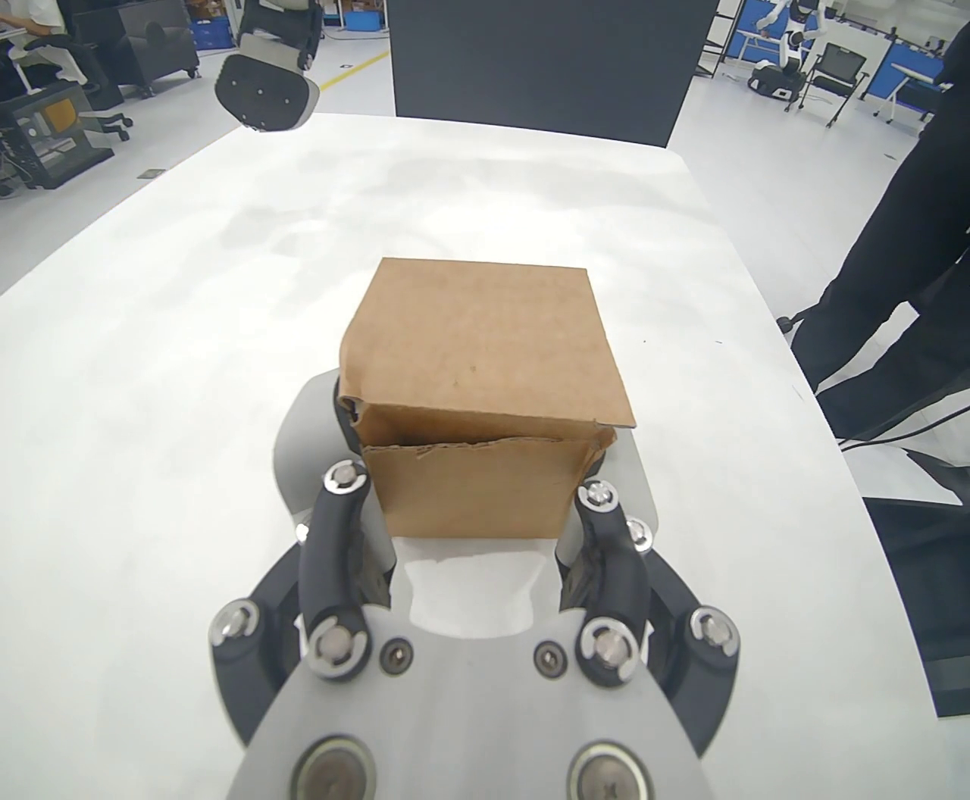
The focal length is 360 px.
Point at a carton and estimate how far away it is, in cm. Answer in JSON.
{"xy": [486, 356], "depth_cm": 10.7}
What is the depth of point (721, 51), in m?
4.83
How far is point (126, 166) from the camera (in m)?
1.96
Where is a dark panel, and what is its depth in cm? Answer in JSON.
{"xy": [531, 68], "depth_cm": 83.4}
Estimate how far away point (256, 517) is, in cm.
15.6
